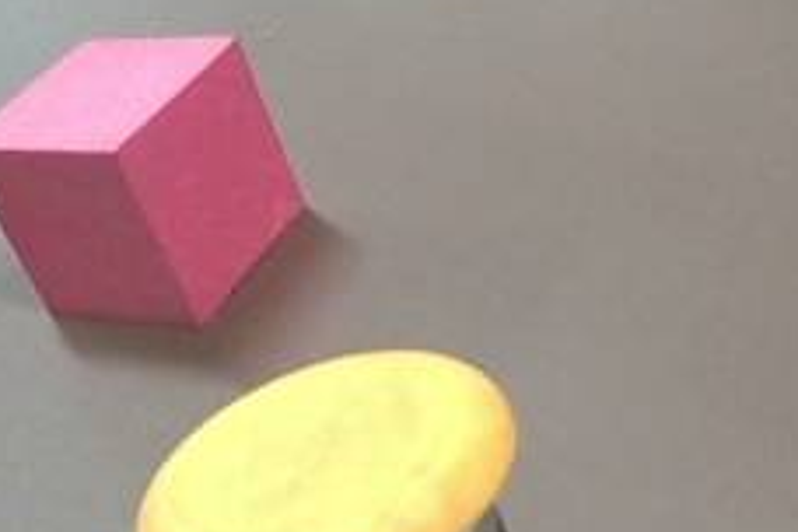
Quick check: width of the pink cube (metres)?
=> 0.081 m
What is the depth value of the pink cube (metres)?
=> 0.350 m
